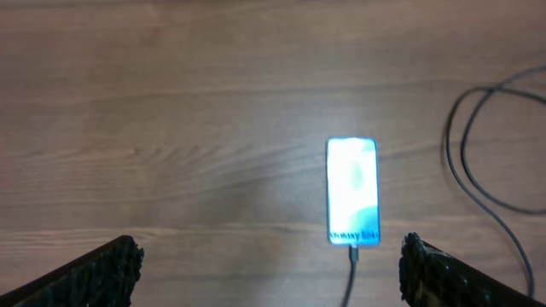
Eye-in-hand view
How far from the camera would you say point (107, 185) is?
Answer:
about 0.429 m
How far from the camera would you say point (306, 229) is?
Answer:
about 0.415 m
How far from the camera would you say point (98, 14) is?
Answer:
about 0.471 m
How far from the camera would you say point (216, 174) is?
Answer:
about 0.429 m
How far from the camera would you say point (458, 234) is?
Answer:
about 0.412 m
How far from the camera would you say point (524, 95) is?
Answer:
about 0.441 m
